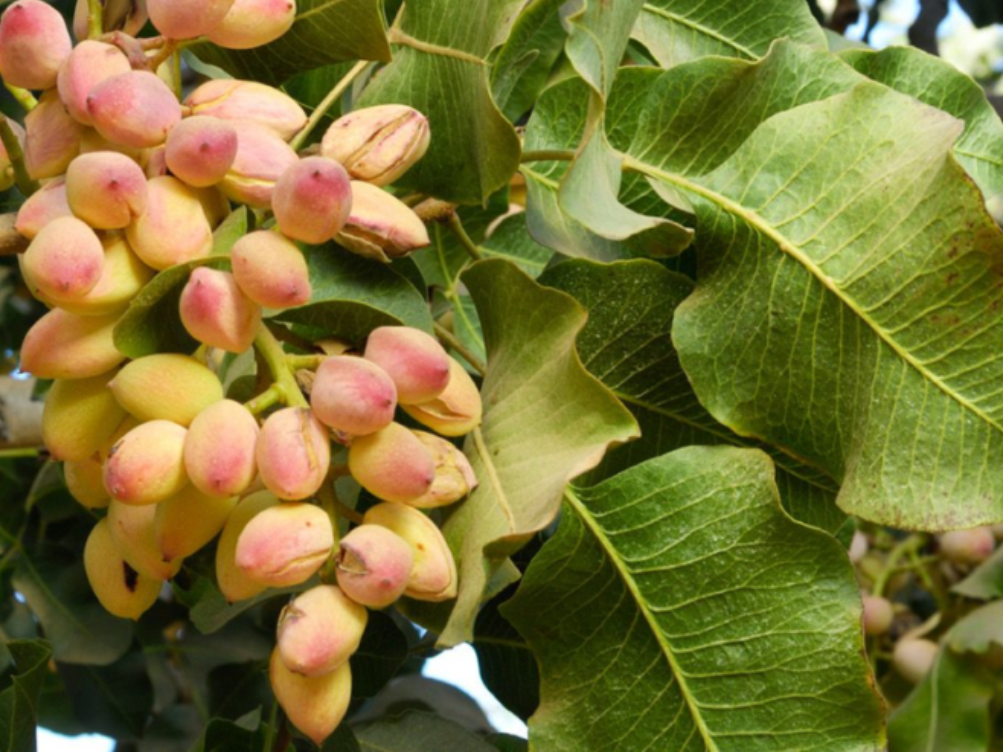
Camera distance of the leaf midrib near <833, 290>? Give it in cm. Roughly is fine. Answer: 38 cm.
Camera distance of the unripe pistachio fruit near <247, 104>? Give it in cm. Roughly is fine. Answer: 38 cm.
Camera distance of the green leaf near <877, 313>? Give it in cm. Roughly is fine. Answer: 38 cm.
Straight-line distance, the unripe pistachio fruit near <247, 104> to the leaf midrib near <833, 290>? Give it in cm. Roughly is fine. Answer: 10 cm.
